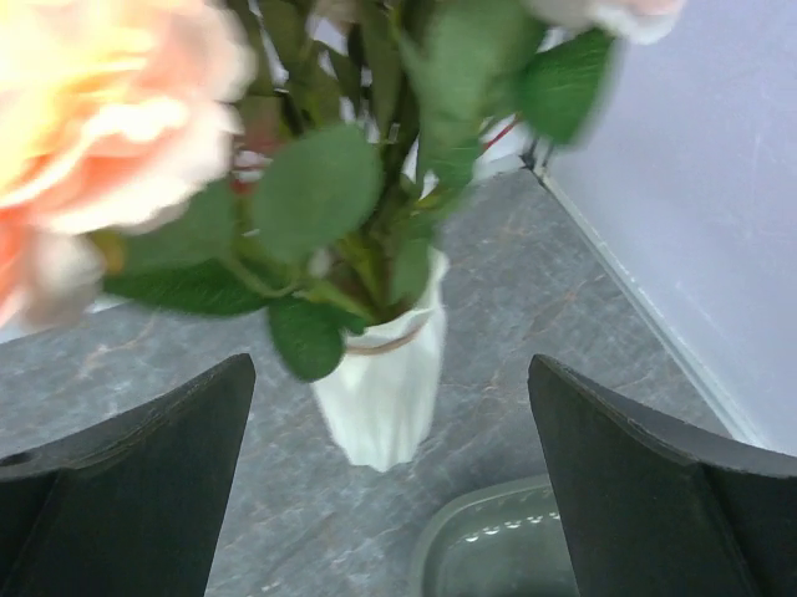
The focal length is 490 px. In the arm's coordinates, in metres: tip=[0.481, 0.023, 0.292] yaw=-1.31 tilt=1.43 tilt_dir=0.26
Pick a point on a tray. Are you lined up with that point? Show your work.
Tray: at (493, 544)
Going straight down, the gripper lands at: (400, 514)
Gap right in the image: about 0.070 m
Gap up in the image: about -0.023 m
Image right, in the arm's axes = (cos(yaw), sin(yaw)) = (cos(-1.31), sin(-1.31)) = (0.258, -0.966)
Image up, in the arm's axes = (-sin(yaw), cos(yaw)) = (0.966, 0.258)
Move = gap right * image right + gap up * image up = 0.070 * (0.258, -0.966) + (-0.023) * (0.966, 0.258) = (-0.004, -0.074) m
New position = tip + move = (0.481, 0.023) + (-0.004, -0.074) = (0.477, -0.051) m
Distance to move = sqrt((-0.004)^2 + (-0.074)^2) = 0.074 m
Lined up (within 0.02 m)? 0.074 >= 0.02, so no
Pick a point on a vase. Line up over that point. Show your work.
Vase: at (377, 398)
Going straight down, the gripper lands at: (400, 514)
Gap right in the image: about -0.008 m
Gap up in the image: about 0.027 m
Image right, in the arm's axes = (cos(yaw), sin(yaw)) = (cos(-1.31), sin(-1.31)) = (0.258, -0.966)
Image up, in the arm's axes = (-sin(yaw), cos(yaw)) = (0.966, 0.258)
Move = gap right * image right + gap up * image up = -0.008 * (0.258, -0.966) + 0.027 * (0.966, 0.258) = (0.024, 0.015) m
New position = tip + move = (0.481, 0.023) + (0.024, 0.015) = (0.505, 0.038) m
Distance to move = sqrt(0.024^2 + 0.015^2) = 0.028 m
Lined up before the move (within 0.02 m)? 0.028 >= 0.02, so no
